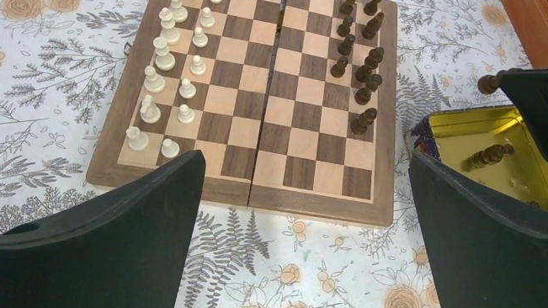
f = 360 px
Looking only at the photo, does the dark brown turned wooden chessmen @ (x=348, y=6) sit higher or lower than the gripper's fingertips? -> higher
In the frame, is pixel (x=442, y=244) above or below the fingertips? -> below
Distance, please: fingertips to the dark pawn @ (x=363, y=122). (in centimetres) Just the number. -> 22.7
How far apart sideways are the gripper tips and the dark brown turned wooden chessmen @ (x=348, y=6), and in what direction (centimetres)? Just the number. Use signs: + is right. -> 4.3
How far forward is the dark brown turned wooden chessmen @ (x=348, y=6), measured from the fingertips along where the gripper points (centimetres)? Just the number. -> 30.4
